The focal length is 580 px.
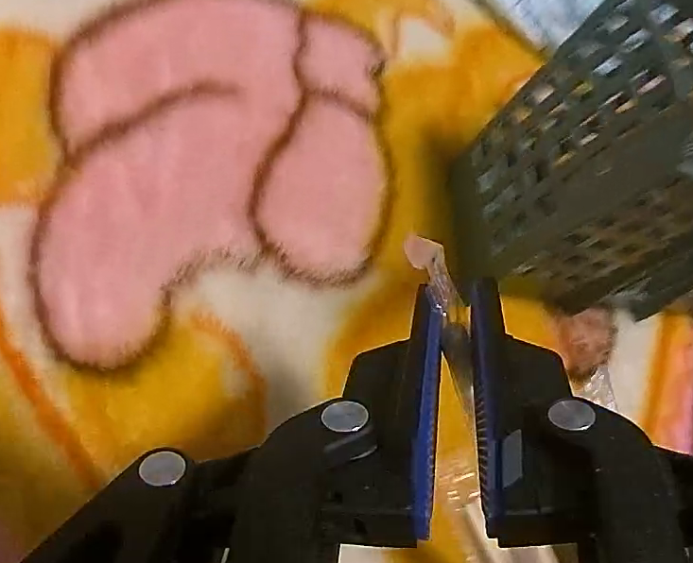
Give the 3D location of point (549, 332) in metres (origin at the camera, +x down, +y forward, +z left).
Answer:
(0.024, 0.240, -0.086)

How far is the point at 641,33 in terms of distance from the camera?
0.150m

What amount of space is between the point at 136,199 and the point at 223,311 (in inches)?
1.83

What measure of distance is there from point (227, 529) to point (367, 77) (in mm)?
214

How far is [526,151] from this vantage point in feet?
0.670

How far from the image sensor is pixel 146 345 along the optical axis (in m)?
0.172

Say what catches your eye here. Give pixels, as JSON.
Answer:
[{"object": "dark green mesh utensil basket", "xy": [628, 172]}]

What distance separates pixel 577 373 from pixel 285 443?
19.2 centimetres

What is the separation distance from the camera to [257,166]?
0.686 feet

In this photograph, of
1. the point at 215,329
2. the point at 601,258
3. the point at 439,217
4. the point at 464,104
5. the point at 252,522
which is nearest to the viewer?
the point at 252,522

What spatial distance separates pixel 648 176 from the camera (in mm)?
146

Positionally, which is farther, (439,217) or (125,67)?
(439,217)

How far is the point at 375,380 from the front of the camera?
9.6cm

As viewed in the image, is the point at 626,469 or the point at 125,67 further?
the point at 125,67

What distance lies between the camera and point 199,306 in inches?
7.21

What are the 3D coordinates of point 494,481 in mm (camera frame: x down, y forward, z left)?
(27, 72, -18)

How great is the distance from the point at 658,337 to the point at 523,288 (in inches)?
4.01

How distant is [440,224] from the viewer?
0.236 meters
